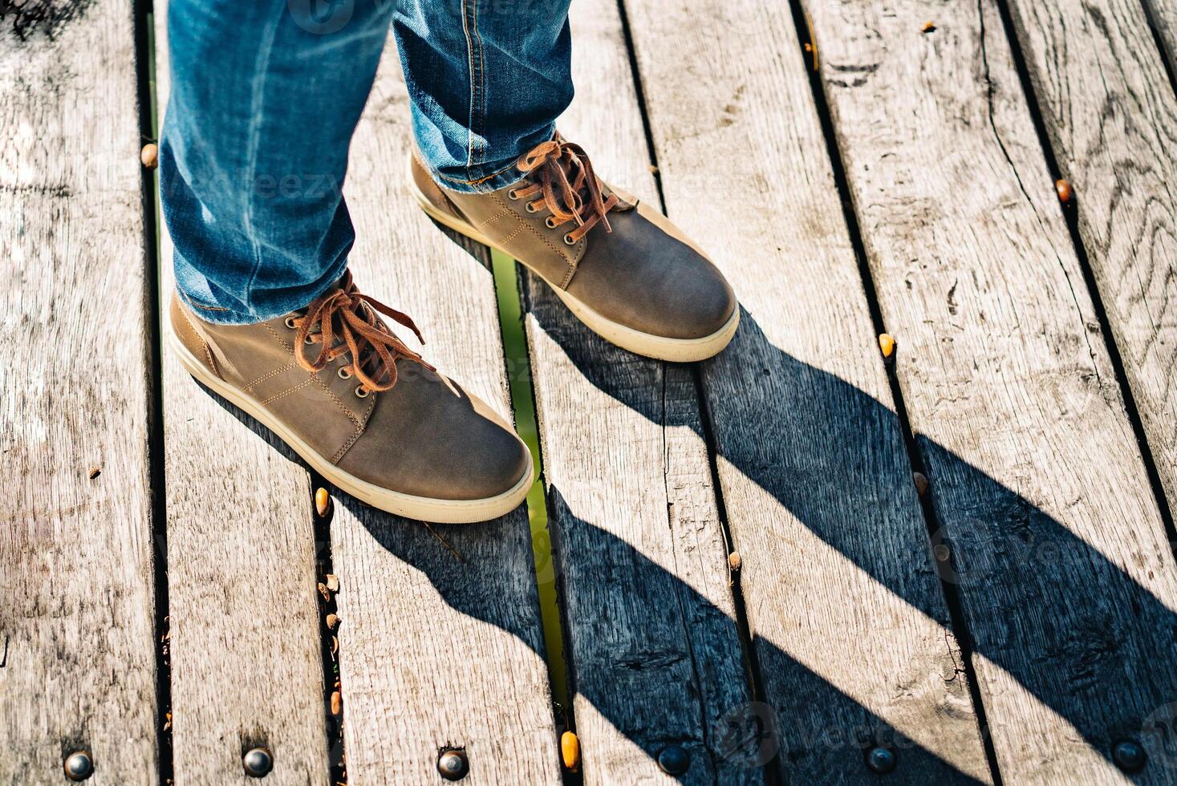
The camera is separated from the shoe's toe cap at x=438, y=443 by 32 in.
The brown leather shoe at x=360, y=407 has a depth from the camera of 32 in.
The camera sees the point at x=980, y=599 at a depth of 32 in.
